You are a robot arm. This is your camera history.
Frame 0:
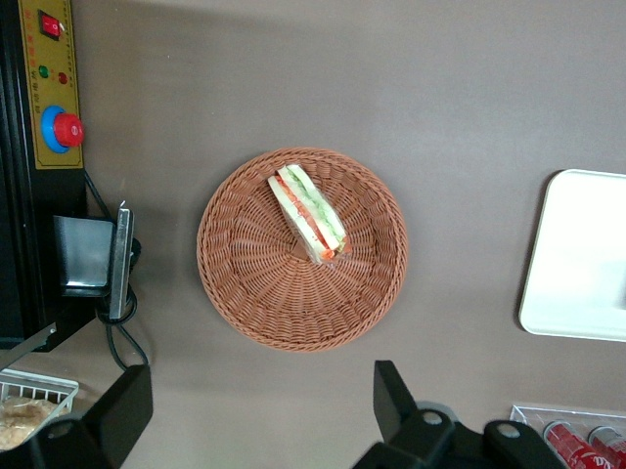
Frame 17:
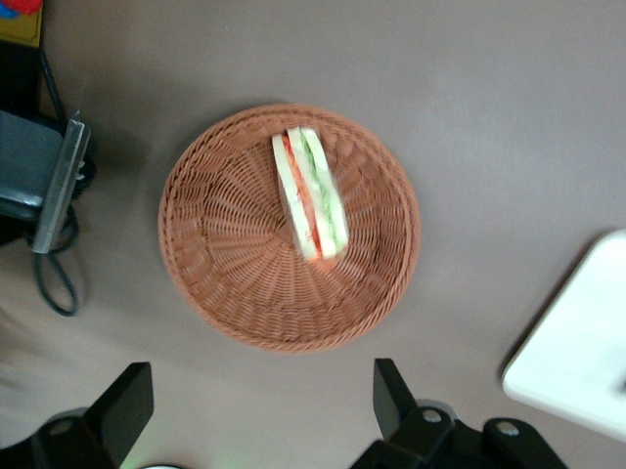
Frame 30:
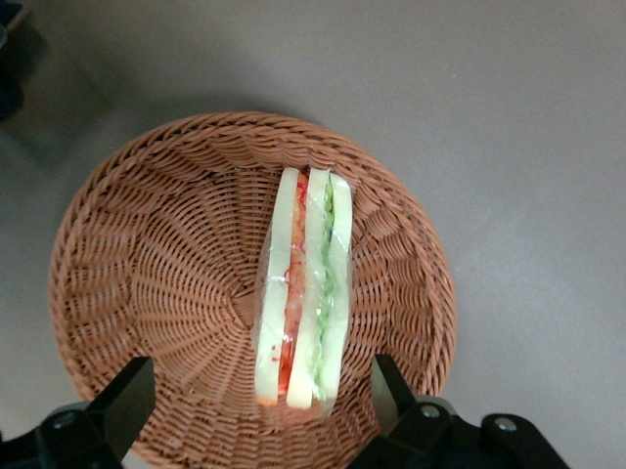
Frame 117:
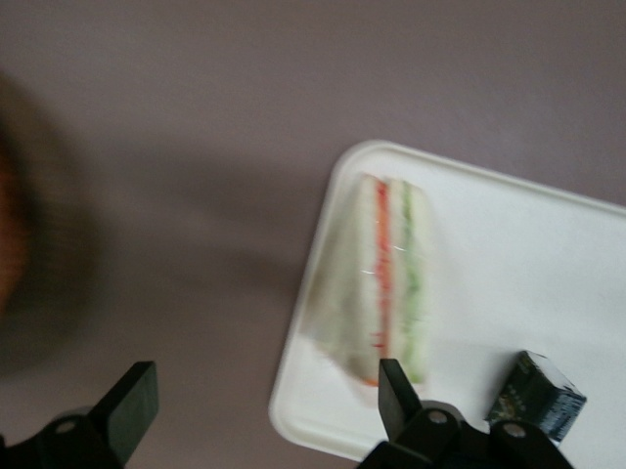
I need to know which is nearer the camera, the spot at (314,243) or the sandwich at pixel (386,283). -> The sandwich at pixel (386,283).
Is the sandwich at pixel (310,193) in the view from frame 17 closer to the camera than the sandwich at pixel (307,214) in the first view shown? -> Yep.
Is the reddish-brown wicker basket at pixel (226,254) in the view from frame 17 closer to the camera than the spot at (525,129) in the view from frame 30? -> Nope.
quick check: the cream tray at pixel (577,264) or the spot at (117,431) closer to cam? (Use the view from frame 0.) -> The spot at (117,431).
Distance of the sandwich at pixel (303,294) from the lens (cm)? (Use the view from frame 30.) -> 20.5 centimetres.
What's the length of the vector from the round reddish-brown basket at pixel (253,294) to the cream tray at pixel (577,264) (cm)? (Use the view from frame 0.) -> 51.1 centimetres.
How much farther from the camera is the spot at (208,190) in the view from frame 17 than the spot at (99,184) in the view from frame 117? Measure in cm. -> 14.1 centimetres.
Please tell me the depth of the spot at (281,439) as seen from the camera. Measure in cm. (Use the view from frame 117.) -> 34.8 centimetres.
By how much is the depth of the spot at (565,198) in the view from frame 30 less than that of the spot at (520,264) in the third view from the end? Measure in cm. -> 20.2 centimetres.
